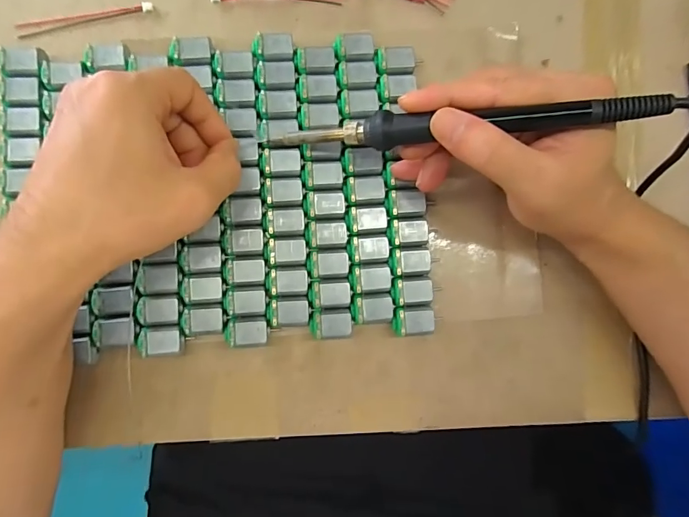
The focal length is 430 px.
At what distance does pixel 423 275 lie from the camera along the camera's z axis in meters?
0.286

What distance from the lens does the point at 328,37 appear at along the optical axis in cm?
29.8

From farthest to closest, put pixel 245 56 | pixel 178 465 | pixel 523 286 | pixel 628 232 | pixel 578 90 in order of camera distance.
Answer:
pixel 178 465 > pixel 523 286 > pixel 245 56 > pixel 628 232 > pixel 578 90

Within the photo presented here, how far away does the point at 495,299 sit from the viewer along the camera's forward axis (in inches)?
11.88

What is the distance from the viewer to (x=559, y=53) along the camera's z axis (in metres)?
0.317

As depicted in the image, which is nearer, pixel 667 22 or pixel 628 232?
pixel 628 232

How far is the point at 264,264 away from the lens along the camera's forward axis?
27.6 cm

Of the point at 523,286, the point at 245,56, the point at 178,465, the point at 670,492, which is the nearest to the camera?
the point at 245,56

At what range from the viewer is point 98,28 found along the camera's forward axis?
28.2cm

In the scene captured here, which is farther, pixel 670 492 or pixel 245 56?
pixel 670 492

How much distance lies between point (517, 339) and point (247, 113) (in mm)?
239

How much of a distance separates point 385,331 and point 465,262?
0.239 ft

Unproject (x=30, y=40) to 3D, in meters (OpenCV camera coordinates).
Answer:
(-0.211, -0.146, 0.279)

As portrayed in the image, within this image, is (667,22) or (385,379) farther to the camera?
(667,22)

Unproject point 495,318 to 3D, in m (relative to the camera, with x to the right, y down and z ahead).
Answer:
(0.104, 0.041, 0.304)

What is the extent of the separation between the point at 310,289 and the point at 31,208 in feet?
0.510

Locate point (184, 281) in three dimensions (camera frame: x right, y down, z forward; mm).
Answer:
(-101, 15, 270)

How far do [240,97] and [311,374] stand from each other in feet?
0.622

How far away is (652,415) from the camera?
0.311 metres

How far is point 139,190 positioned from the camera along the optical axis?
19.1 centimetres

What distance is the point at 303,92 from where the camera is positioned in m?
0.281

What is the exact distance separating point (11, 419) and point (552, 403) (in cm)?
32.7

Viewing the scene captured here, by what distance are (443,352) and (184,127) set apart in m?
0.219
